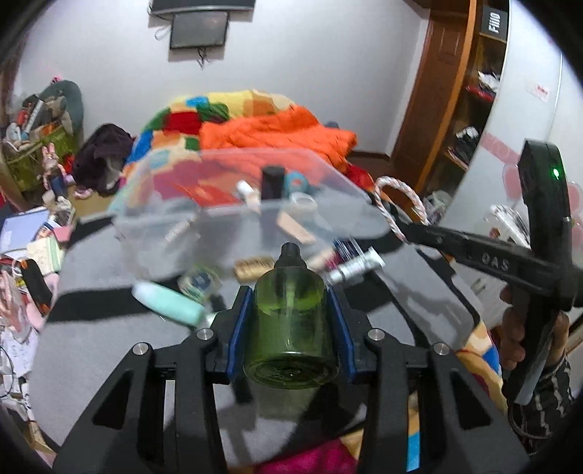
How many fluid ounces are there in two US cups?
There are 16 US fluid ounces in two US cups.
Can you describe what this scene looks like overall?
A black gripper holds an object in front of a table scattered with small items, with a clear bin at the back of it. Behind the table there are colourful fabrics and a bright window, with cluttered areas to the left and right.
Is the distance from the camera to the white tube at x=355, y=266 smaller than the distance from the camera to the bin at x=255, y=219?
No
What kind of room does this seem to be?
A cluttered bedroom
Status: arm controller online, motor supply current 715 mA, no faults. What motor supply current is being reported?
The motor supply current is reported as 715 mA.
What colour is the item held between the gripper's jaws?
Dark green
